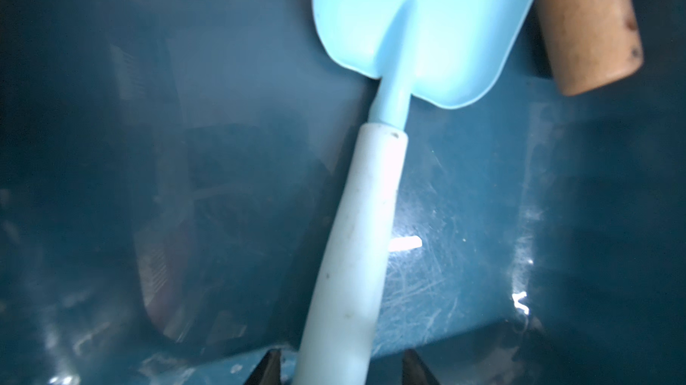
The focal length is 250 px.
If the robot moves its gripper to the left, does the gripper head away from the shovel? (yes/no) Yes
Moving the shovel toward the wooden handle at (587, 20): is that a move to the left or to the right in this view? right
